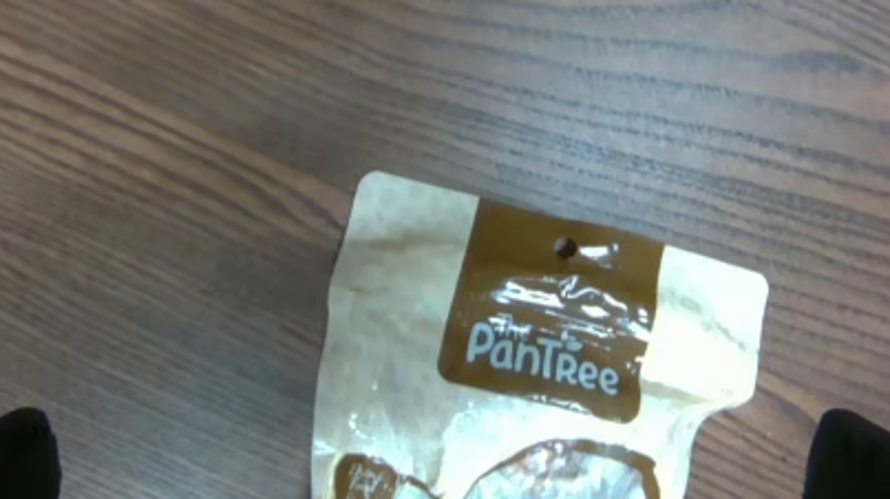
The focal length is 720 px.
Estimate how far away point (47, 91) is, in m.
0.261
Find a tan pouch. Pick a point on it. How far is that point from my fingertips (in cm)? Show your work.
Where the fingertips would meet: pixel (414, 450), depth ≈ 9.5 cm
Tan pouch: pixel (539, 352), depth ≈ 24.3 cm
Ahead = object depth − fingertip depth = 24.3 − 9.5 = 14.8 cm
Right of the fingertips ≈ 4.1 cm
Down from the fingertips ≈ 1.9 cm
Total distance = √(ahead² + right² + down²) = √(14.8² + 4.1² + 1.9²) = 15.5 cm
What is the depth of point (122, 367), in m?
0.270
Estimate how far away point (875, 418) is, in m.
0.272
